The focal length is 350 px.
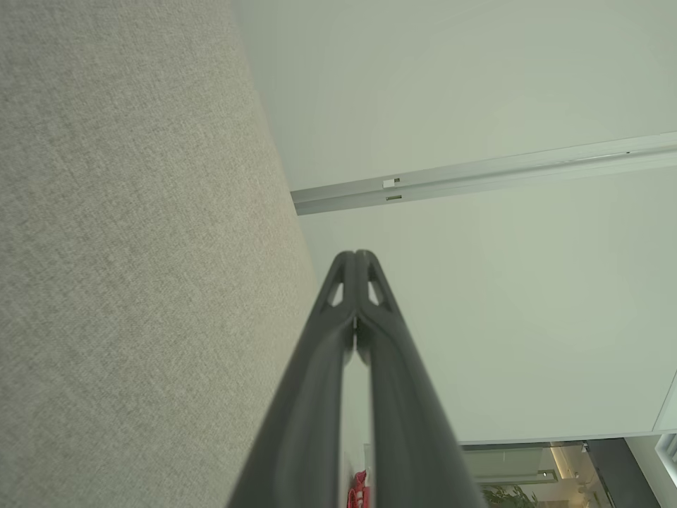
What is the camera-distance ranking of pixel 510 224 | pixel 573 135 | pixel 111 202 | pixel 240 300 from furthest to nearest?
pixel 510 224
pixel 573 135
pixel 240 300
pixel 111 202

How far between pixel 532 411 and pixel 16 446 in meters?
1.21

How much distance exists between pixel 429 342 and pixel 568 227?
0.45 meters

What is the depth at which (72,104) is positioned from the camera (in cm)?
15.1

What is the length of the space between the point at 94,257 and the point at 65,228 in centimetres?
1.8

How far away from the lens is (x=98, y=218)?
0.16 metres

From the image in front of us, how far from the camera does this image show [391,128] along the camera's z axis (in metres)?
0.67

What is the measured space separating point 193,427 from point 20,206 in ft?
0.50

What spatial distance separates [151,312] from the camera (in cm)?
18.8

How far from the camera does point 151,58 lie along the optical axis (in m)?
0.20

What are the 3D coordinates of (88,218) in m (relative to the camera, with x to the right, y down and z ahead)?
(-0.115, -0.016, 0.156)

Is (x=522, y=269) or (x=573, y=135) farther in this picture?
(x=522, y=269)

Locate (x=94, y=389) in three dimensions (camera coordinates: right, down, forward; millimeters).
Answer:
(-110, 61, 155)

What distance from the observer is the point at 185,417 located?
0.21 m

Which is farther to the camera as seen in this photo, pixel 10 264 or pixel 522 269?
pixel 522 269

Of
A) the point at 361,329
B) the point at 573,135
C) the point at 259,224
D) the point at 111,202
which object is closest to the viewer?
the point at 361,329

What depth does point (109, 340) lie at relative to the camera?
6.43 inches

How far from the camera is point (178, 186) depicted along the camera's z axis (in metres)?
0.21

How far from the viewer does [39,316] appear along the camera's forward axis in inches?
5.29

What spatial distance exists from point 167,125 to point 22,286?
124 millimetres

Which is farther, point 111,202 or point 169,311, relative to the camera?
point 169,311

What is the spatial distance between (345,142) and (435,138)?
0.592ft

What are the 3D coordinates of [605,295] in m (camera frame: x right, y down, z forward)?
(0.625, 0.099, 0.778)
